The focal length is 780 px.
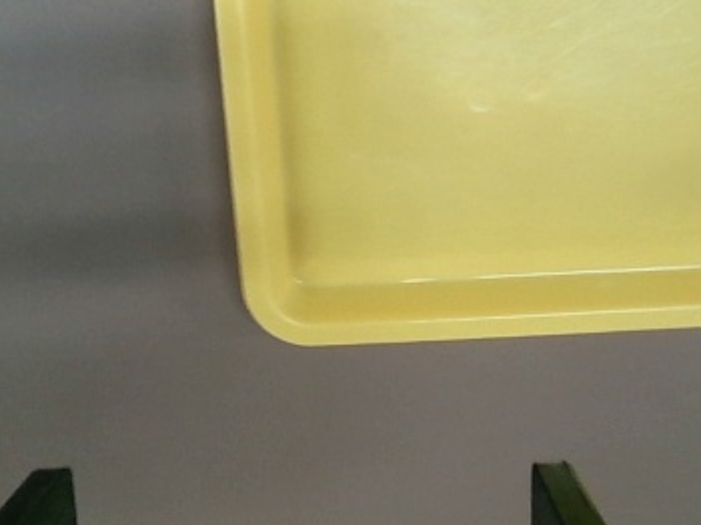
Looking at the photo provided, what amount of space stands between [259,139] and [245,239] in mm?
55

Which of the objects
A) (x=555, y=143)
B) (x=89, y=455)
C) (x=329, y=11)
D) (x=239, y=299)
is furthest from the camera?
(x=89, y=455)

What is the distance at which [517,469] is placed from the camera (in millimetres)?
506

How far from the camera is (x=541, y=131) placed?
0.424 m

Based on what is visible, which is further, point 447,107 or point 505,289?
point 505,289

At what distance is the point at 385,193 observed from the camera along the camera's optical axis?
17.25 inches

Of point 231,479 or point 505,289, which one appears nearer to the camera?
point 505,289

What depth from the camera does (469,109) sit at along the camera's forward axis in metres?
0.419

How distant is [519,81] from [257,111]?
0.142 metres

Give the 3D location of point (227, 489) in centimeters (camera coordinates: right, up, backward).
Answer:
(-7.9, -14.5, -51.3)

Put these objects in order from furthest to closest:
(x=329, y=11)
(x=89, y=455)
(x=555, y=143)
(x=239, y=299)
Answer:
(x=89, y=455) → (x=239, y=299) → (x=555, y=143) → (x=329, y=11)

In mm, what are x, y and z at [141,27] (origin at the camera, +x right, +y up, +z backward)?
(-111, 125, -403)

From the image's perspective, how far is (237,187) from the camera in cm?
40.8

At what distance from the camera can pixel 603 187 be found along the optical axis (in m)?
0.436

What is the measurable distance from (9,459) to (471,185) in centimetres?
34.0

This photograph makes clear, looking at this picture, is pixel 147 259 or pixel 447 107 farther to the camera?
pixel 147 259

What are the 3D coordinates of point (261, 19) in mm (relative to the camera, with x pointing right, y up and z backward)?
(-46, 126, -391)

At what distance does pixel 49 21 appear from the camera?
40.2cm

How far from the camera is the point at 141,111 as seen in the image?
16.52 inches

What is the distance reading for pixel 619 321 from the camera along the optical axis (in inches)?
17.23

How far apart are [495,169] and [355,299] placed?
0.109 metres

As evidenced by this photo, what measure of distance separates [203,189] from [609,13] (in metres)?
0.241

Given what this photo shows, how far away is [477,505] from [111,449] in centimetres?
23.8
